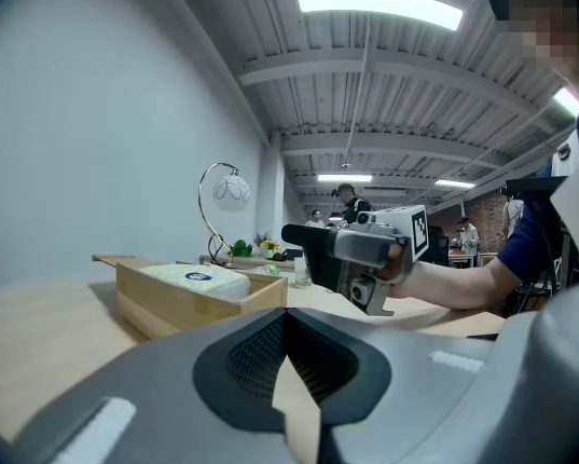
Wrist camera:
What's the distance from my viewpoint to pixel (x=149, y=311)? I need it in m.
0.13
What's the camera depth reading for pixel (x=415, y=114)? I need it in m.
1.96
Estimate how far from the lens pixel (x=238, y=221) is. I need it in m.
1.90
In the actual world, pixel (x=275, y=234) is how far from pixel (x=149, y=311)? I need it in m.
2.40
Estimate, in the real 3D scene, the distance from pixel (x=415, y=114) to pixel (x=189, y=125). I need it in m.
3.22
